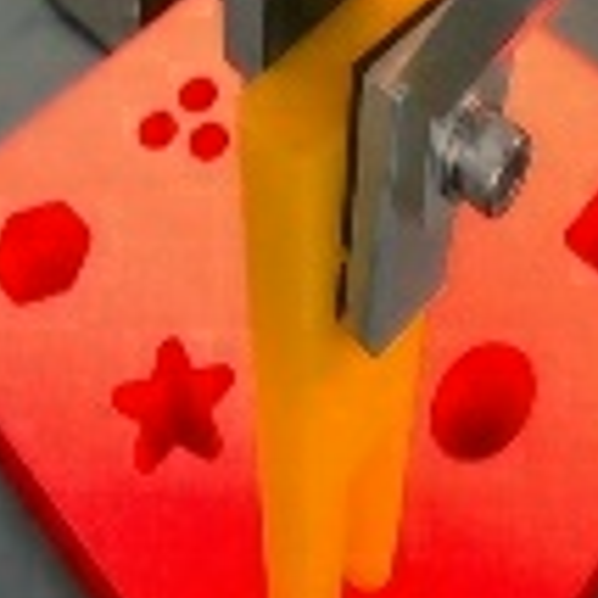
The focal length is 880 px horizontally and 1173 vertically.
A string stretched from point [377, 444] to point [271, 410] would measure 1.5 inches.
Looking through the camera, point [164, 142] is about 13.3 inches away.
The camera is separated from point [136, 153] by 12.7 inches.
